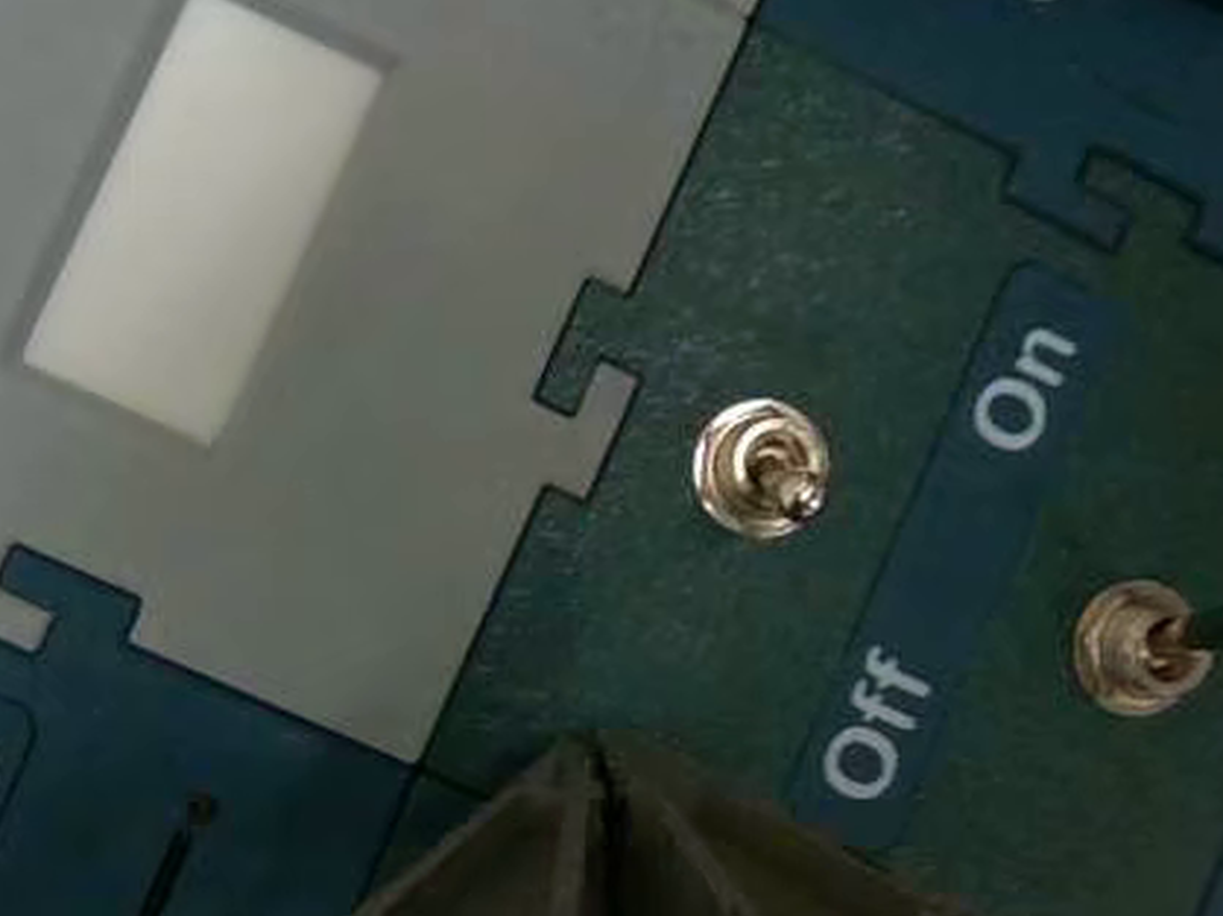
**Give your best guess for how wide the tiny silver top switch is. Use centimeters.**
Roughly 1.7 centimeters.

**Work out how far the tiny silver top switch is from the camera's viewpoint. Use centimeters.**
Roughly 15.4 centimeters.

